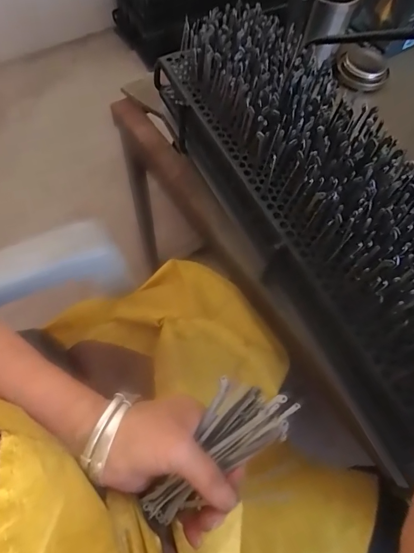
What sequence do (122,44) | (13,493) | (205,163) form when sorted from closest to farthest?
(13,493), (205,163), (122,44)

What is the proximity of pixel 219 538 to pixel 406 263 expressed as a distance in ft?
0.85

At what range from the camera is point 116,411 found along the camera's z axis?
9.75 inches

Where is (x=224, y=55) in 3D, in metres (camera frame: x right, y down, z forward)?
(0.018, -0.235, 0.388)

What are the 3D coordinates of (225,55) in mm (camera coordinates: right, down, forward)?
(19, -234, 387)

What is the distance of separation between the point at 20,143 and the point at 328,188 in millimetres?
1096

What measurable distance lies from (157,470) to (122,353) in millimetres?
163

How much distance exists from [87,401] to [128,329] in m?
0.15

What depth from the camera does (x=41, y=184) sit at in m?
1.16

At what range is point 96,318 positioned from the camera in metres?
0.40

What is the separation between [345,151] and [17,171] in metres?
1.11

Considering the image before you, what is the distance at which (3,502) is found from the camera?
143 millimetres

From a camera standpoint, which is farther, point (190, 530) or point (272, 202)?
point (272, 202)

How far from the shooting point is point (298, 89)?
364mm

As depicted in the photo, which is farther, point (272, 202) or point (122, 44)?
point (122, 44)

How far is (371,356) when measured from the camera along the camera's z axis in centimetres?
30.3

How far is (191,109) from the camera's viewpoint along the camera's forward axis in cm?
41.7

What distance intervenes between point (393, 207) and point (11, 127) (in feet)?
3.80

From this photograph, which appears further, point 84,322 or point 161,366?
point 84,322

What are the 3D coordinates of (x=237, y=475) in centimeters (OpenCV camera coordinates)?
(2.1, 14.2, 26.0)

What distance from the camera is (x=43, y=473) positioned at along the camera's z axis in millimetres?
180

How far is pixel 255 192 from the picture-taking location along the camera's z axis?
36.4 centimetres

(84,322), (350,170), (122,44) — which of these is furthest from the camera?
(122,44)
